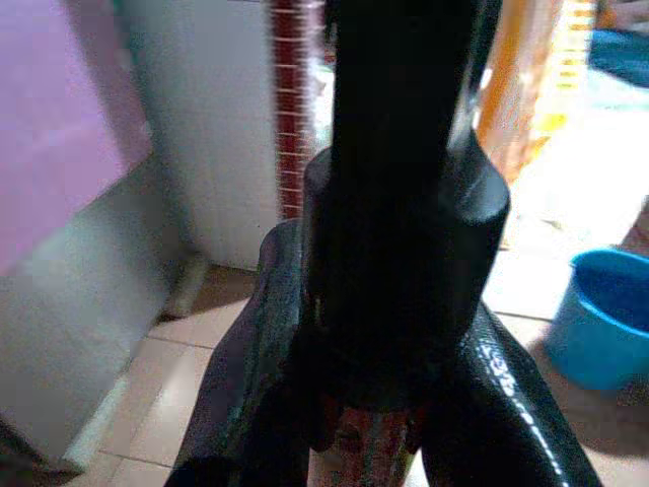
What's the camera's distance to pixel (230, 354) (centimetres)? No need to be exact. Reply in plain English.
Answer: Looks like 6 cm.
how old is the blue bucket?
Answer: can't tell from a photo
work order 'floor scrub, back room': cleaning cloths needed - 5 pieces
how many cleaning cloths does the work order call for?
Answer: it calls for 5 pieces.
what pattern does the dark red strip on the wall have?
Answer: small tiles with pale lines between them
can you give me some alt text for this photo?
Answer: a blurry view past a black gripper toward a tiled floor with a blue bucket off to the side.
